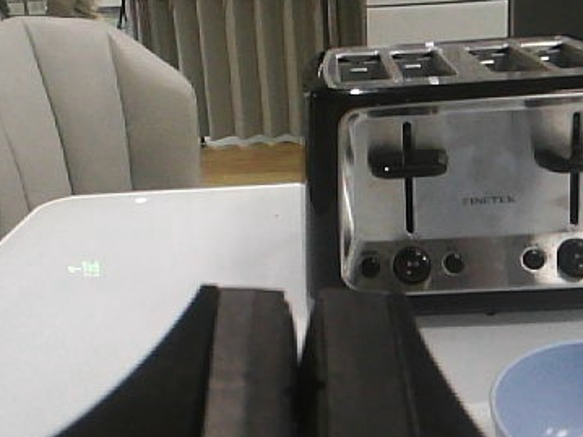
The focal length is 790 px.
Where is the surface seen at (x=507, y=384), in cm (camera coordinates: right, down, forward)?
(11.0, 8.4, 41.2)

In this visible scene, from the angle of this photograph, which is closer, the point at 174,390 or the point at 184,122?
the point at 174,390

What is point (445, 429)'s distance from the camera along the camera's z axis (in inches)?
3.39

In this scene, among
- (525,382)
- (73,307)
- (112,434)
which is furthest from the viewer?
(73,307)

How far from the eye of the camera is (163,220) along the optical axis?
0.85 m

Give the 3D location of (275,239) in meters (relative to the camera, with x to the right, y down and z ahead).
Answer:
(-0.016, 0.020, 0.772)

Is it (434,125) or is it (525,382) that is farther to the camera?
(434,125)

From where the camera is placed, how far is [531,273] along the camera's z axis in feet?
1.85

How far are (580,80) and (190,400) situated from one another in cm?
50.1

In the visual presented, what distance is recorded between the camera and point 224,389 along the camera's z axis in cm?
9.2

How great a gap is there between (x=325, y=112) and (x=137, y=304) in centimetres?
23.1

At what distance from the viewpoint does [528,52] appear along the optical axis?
63.7 cm

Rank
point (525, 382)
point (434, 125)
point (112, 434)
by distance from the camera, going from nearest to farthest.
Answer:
point (112, 434)
point (525, 382)
point (434, 125)

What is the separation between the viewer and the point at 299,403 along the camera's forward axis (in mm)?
97

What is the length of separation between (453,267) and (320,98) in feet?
0.50

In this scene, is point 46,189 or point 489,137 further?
point 46,189

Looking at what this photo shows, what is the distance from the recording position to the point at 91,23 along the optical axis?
1656 mm

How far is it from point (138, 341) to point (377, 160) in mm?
220

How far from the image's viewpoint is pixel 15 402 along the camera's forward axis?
0.53 m

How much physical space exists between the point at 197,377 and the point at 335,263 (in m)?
0.49

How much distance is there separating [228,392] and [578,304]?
0.53 metres

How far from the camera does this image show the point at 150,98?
5.353 ft

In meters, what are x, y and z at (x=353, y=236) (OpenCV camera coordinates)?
(0.044, 0.013, 0.573)
